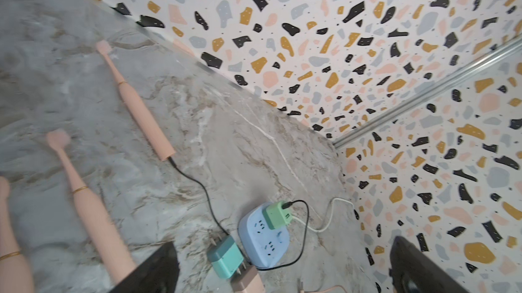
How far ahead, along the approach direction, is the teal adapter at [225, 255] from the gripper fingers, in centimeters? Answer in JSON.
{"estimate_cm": 15.0}

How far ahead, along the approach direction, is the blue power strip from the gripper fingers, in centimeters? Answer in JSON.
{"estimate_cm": 20.2}

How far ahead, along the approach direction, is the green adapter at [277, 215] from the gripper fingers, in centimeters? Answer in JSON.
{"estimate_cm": 22.7}

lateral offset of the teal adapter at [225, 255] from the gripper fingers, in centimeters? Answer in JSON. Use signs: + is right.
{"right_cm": -8.7}

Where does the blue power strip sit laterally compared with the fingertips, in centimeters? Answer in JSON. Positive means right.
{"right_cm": -3.0}

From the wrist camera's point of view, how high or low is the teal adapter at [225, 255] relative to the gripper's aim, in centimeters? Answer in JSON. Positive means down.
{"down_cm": 22.4}

